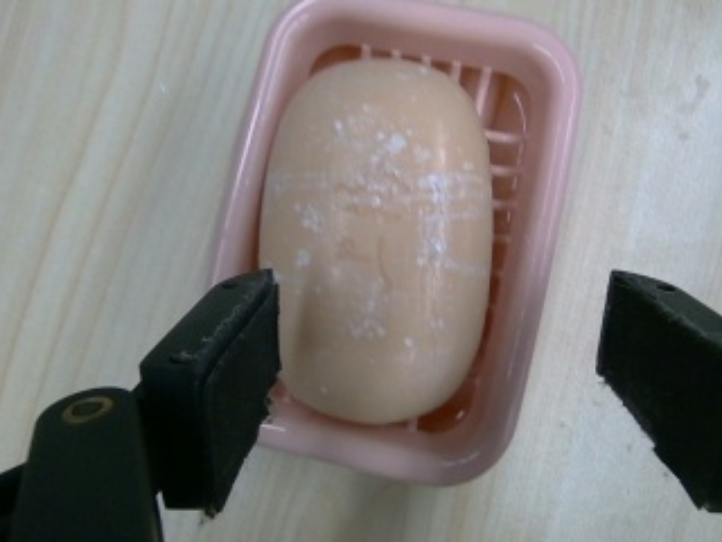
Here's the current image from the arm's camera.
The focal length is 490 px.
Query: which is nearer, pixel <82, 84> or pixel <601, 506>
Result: pixel <601, 506>
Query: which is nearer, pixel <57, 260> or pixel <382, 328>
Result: pixel <382, 328>
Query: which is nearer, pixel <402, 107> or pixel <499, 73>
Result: pixel <402, 107>
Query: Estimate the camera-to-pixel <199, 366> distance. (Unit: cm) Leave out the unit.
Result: 6.7
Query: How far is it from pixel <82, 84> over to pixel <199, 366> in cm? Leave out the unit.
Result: 14.9
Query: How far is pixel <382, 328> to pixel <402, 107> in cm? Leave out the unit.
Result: 5.2
